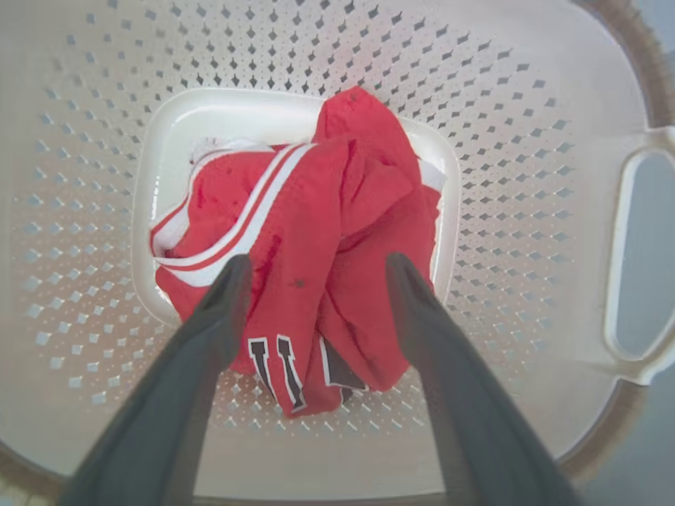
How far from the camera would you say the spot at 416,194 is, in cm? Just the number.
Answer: 21.5
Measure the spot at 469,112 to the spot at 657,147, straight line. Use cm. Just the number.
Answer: 10.8
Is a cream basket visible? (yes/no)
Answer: yes
